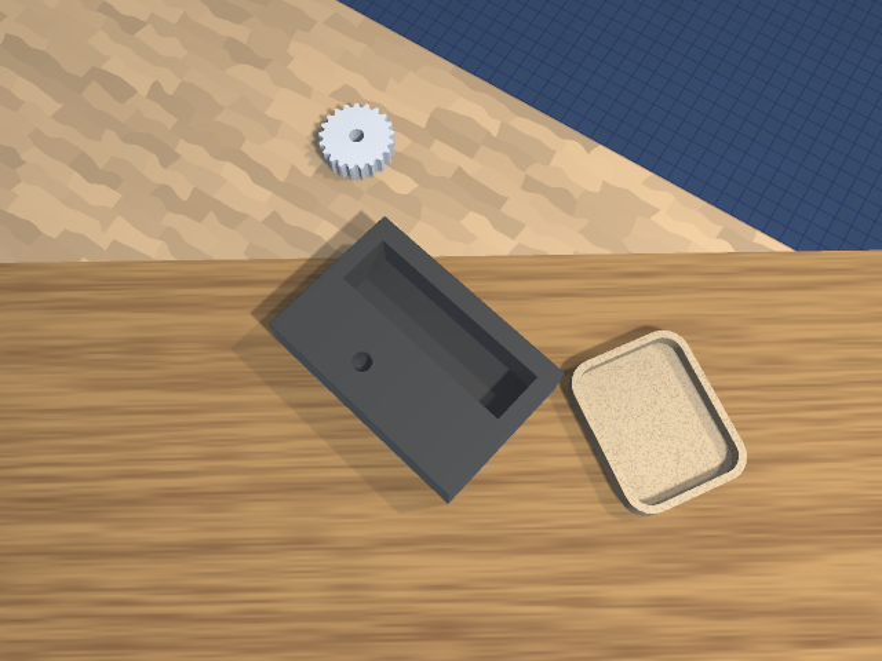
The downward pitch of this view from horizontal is 72°.
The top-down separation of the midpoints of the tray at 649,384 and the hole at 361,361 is 14.0 centimeters.
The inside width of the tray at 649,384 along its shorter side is 5.4 centimeters.
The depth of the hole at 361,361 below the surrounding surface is 0.7 centimeters.
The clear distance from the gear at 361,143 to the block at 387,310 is 3.9 centimeters.
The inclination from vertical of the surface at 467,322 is 3°.
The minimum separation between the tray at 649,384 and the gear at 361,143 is 14.9 centimeters.
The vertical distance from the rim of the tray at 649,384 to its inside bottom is 0.9 centimeters.
